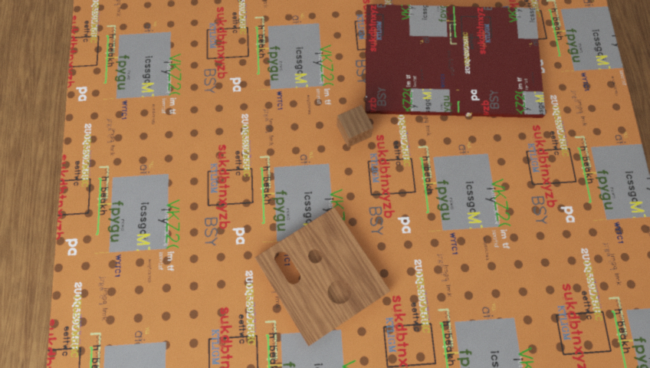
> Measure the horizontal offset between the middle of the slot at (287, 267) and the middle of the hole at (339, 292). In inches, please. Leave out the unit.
2.8
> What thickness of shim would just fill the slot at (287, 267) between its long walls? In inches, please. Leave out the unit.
0.7
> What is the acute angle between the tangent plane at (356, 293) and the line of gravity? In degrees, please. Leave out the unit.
90
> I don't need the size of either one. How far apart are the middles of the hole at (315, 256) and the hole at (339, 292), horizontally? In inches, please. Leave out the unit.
2.1
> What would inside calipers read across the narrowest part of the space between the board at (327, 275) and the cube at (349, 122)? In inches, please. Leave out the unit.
3.4
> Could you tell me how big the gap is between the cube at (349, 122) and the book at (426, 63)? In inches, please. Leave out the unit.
0.3
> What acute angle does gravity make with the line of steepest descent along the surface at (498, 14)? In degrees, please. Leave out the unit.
90
